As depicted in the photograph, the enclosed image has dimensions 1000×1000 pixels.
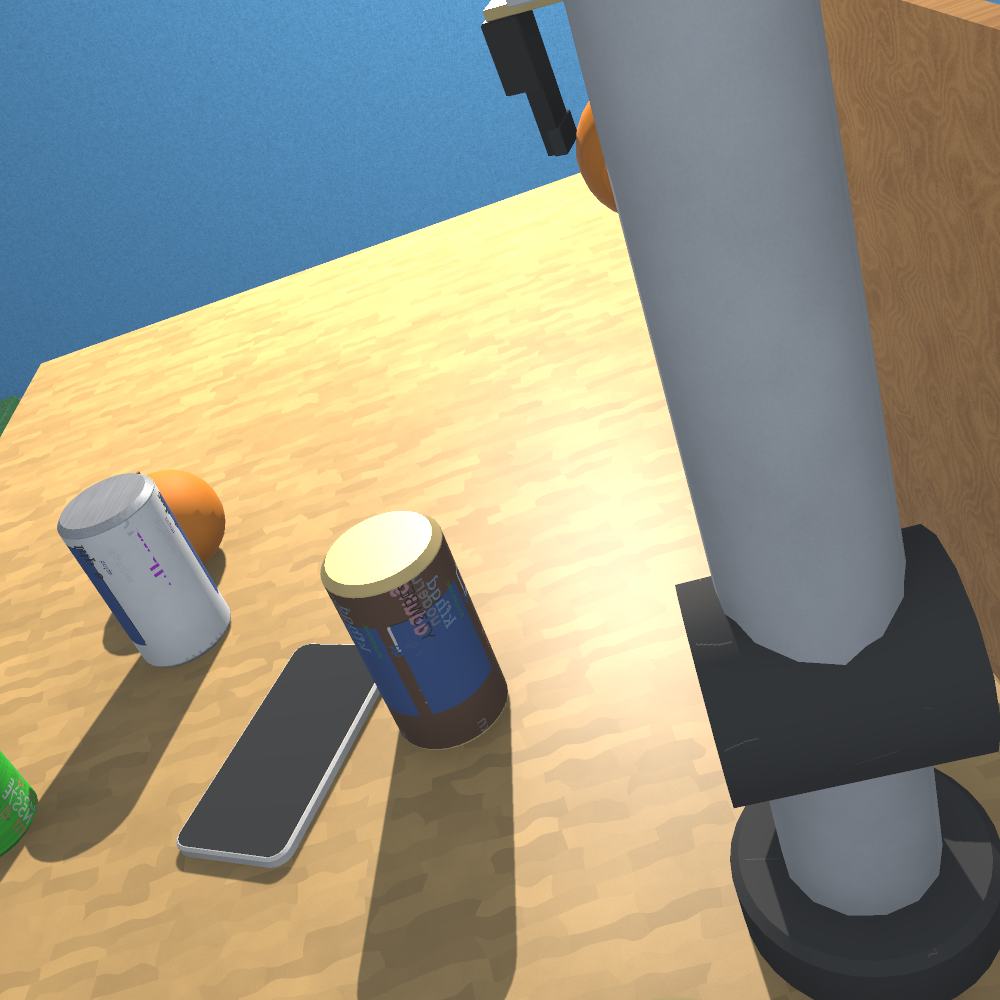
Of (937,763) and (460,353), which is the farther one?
(460,353)

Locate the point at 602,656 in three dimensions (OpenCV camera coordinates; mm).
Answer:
(58, 89, 601)

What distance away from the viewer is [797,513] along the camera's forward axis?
30.2cm

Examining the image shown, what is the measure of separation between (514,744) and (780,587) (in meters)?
0.283

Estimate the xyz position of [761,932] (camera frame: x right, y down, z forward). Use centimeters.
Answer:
(10.1, 16.8, 41.0)

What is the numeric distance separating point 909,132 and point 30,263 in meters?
3.520

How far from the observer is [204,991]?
1.647 feet

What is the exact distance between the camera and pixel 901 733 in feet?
1.077

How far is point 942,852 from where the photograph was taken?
40.8cm

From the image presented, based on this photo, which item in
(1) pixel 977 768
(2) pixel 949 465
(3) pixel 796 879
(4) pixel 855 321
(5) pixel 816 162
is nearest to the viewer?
(5) pixel 816 162

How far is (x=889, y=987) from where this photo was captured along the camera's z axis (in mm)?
385

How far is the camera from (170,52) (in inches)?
121.23

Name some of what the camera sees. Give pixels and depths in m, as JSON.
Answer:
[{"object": "phone", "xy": [283, 760], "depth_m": 0.600}]

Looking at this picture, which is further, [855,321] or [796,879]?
[796,879]

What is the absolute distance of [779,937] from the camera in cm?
40.3

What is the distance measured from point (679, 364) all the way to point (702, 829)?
0.276m

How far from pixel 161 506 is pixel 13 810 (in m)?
0.199

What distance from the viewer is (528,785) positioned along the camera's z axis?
54.2 cm
